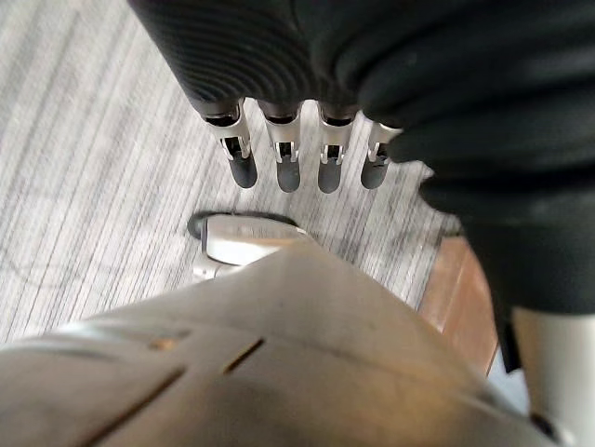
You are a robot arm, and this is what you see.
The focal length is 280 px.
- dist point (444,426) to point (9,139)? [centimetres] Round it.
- Straight line: 63 cm.
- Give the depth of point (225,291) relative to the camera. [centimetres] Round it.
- I'd estimate 11 cm.
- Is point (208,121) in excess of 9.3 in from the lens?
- no
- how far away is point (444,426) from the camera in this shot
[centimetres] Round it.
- Roughly 6 cm.
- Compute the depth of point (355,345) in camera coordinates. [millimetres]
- About 84 mm from the camera.
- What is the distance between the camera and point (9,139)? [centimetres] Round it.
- Depth: 43 cm.
